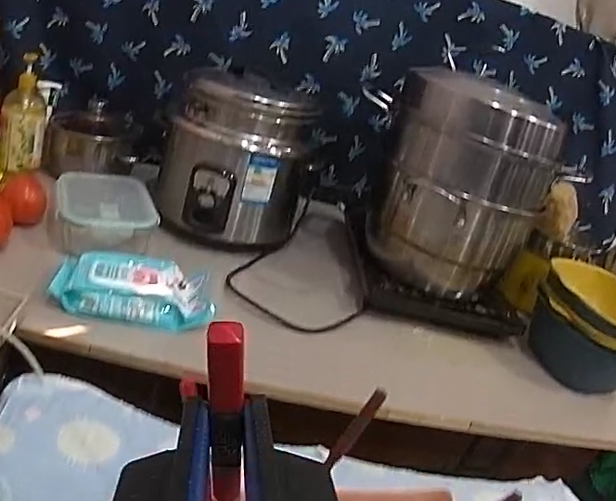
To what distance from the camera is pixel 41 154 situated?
3.081ft

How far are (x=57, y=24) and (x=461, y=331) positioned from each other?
966 millimetres

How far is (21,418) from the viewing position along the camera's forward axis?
485 mm

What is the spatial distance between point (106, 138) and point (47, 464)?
25.81 inches

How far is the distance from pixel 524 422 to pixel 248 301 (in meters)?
0.42

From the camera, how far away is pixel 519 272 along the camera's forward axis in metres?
1.02

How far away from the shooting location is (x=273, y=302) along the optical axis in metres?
0.81

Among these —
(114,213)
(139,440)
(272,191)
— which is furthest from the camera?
(272,191)

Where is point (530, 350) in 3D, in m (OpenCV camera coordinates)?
(0.381, 0.165, 0.910)

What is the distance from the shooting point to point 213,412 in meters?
0.11

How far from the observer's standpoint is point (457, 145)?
77.9 centimetres

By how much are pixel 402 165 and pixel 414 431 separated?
1.268ft

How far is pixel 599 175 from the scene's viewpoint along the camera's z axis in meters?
1.09

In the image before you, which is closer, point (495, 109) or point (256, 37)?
point (495, 109)

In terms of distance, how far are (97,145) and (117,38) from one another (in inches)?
9.82

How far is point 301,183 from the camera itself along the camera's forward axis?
939 mm

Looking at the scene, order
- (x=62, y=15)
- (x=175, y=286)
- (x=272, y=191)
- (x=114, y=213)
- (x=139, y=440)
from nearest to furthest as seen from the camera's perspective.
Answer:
1. (x=139, y=440)
2. (x=175, y=286)
3. (x=114, y=213)
4. (x=272, y=191)
5. (x=62, y=15)

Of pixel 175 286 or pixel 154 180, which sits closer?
pixel 175 286

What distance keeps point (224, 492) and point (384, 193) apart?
0.80 meters

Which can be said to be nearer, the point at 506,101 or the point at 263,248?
the point at 506,101

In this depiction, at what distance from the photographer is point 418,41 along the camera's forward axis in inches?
41.46

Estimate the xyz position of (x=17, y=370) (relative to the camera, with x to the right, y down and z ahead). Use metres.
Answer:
(-0.344, 0.144, 0.607)

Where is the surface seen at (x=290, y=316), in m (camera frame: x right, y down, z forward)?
(-0.023, 0.092, 0.789)
